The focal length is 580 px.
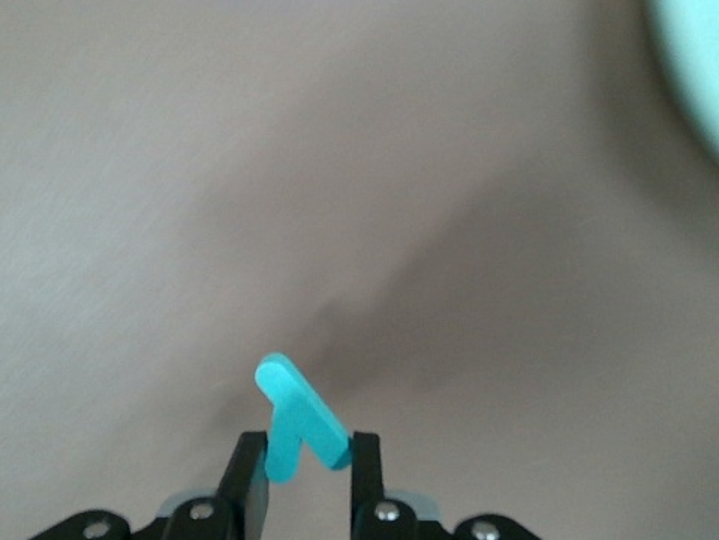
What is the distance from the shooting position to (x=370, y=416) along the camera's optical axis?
0.704 feet

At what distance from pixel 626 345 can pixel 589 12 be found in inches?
4.88

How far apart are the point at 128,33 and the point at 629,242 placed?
19.2cm

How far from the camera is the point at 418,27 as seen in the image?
198 millimetres

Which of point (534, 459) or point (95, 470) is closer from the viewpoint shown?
point (95, 470)

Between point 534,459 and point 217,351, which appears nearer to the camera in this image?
point 217,351

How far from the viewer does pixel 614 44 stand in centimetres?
20.7

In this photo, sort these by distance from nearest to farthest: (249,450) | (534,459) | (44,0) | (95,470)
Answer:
(249,450)
(44,0)
(95,470)
(534,459)

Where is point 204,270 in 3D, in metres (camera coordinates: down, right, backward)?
(0.000, -0.054, -0.200)

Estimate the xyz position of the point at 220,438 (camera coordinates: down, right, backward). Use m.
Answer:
(0.060, -0.050, -0.208)

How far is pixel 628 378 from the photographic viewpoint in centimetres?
22.6

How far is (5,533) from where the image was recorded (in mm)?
202

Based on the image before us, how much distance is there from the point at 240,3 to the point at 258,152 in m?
0.049

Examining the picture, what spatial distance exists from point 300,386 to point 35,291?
10.9 cm

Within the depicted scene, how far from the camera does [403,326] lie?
0.694 feet

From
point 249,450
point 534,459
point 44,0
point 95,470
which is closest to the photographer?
point 249,450

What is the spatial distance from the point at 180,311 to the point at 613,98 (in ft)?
0.566

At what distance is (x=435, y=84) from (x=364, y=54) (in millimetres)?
27

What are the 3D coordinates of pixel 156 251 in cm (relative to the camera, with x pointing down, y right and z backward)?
(-0.6, -6.9, -19.7)

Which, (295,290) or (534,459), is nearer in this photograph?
(295,290)

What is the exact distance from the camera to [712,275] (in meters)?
0.225

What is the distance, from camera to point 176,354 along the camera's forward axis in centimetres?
20.2

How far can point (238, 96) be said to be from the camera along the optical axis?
0.635 ft
